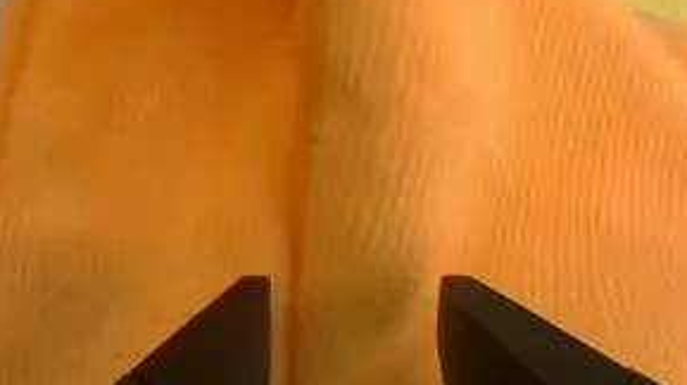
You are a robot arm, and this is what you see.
Prompt: For this image, is point (117, 55) less than 20 cm away from the camera?
Response: Yes.

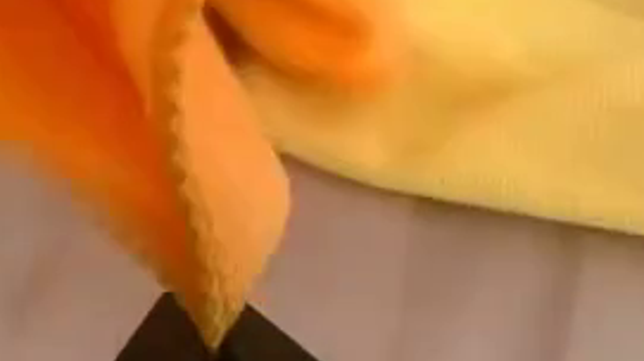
Prompt: For this image, is point (117, 319) less than 9 cm away from the camera?
Response: No.

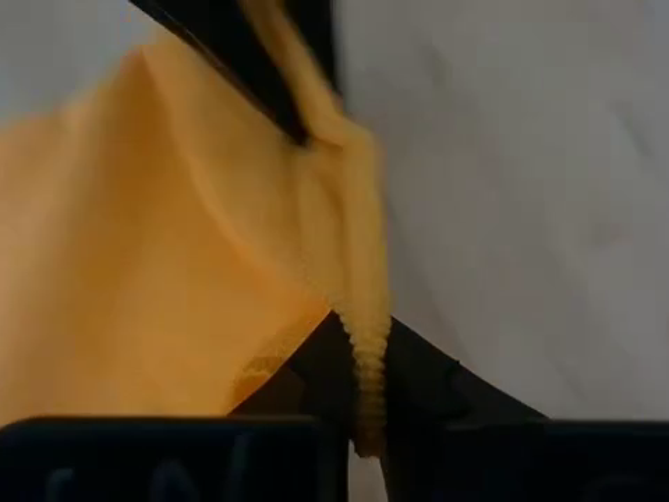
Prompt: For this image, is point (538, 214) less than 26 cm away from the camera?
Response: Yes.

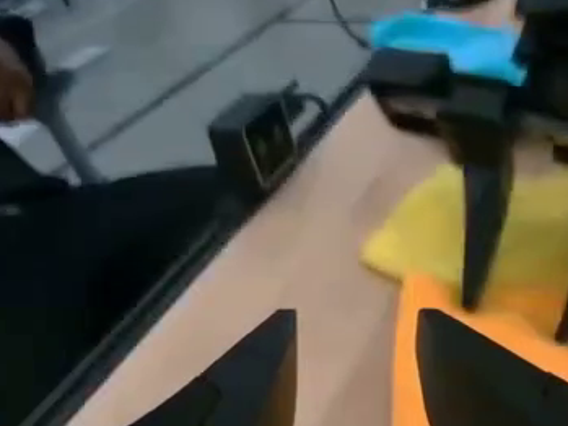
Prompt: For this image, is point (153, 106) less than 100 cm away from the camera?
Response: No.

